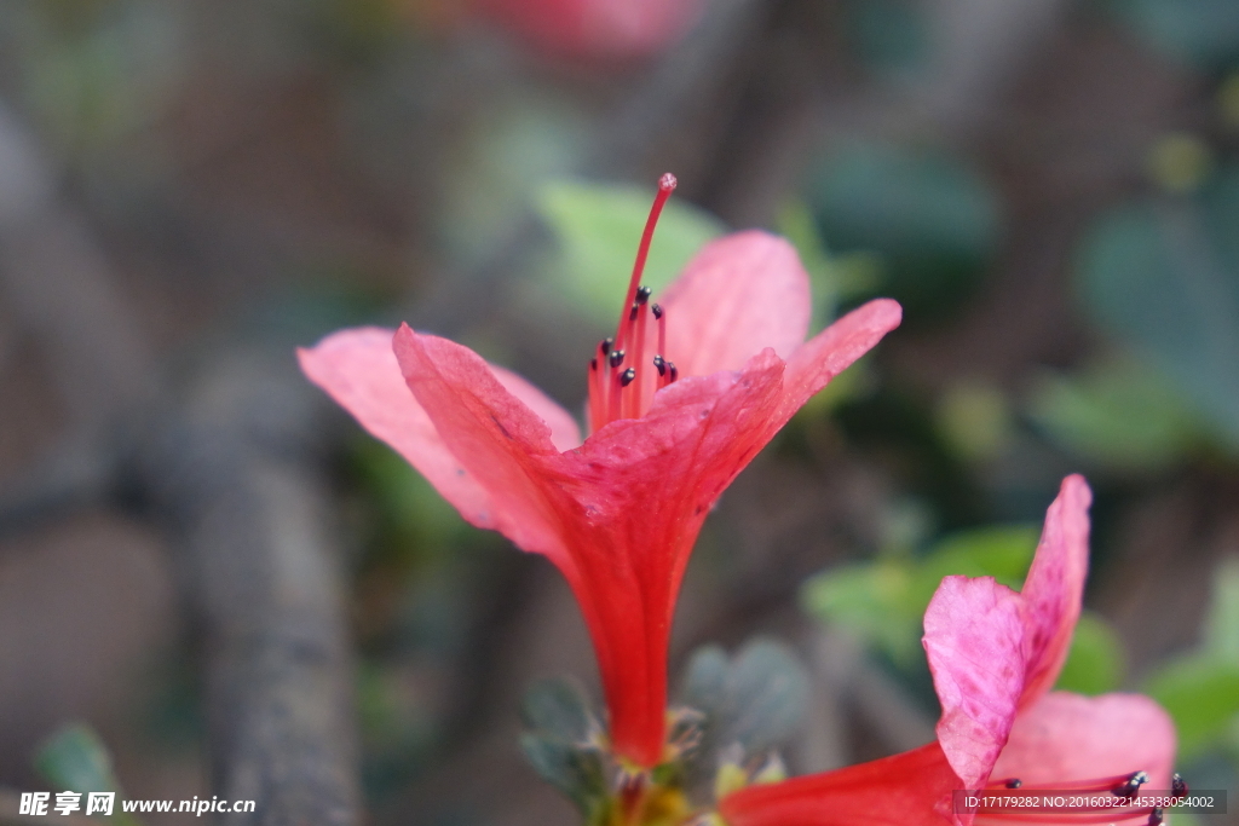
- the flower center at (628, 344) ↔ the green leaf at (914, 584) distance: 53 millimeters
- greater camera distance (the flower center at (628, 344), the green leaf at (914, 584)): the green leaf
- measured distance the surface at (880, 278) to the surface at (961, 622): 106 millimeters
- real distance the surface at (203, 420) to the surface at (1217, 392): 117 millimeters
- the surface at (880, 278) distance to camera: 202 millimeters
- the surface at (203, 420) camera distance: 199 millimeters
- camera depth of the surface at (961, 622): 100 millimeters
